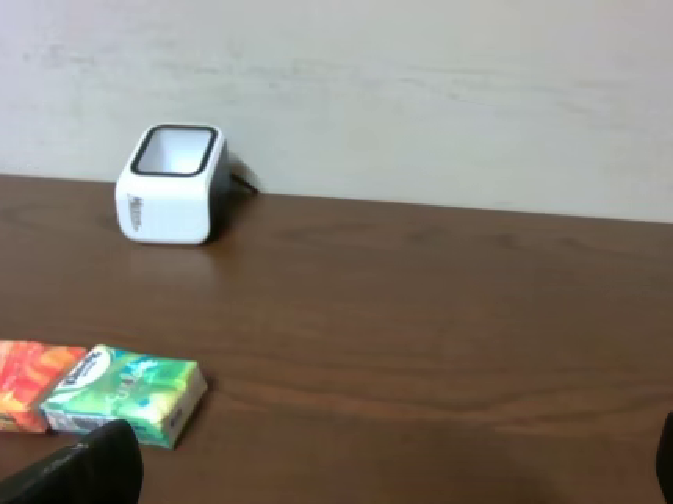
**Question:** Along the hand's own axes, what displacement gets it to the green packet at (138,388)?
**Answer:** 0.143 m left, then 0.104 m down, then 0.162 m forward

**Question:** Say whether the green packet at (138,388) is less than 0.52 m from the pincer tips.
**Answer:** Yes

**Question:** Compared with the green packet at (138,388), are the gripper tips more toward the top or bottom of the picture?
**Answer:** Bottom

